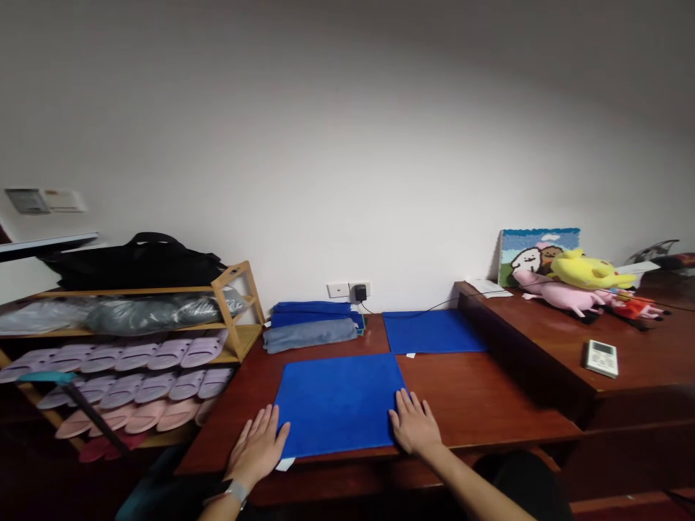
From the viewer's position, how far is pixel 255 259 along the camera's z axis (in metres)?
0.910

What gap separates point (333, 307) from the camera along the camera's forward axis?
922mm

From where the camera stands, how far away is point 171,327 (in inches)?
29.28

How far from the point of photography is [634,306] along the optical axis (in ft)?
2.038

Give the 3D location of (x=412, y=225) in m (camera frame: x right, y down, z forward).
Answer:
(0.282, -0.200, 0.985)

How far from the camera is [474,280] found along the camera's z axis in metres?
0.971

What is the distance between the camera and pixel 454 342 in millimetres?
793

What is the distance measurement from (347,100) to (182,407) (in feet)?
5.511

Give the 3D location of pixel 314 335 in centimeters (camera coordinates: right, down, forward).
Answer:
(-11.8, 35.8, 85.7)

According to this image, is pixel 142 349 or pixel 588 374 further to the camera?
pixel 142 349

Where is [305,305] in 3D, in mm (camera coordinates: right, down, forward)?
(-161, 235, 925)

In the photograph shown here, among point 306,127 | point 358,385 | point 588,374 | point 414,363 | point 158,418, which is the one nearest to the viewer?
point 588,374

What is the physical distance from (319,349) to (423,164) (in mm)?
1090

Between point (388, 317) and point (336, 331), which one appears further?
point (388, 317)

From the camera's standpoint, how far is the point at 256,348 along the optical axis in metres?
0.860

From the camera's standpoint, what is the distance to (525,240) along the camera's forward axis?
0.862 m

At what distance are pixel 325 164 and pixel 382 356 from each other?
917 millimetres

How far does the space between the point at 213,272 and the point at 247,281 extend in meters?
0.159

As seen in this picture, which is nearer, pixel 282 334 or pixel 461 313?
pixel 282 334

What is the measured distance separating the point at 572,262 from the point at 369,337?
0.742 metres

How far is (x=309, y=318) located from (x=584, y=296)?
924 mm

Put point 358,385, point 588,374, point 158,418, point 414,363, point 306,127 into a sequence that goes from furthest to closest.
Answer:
point 158,418 > point 306,127 > point 414,363 > point 358,385 > point 588,374

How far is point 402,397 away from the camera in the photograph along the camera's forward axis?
1.899 ft
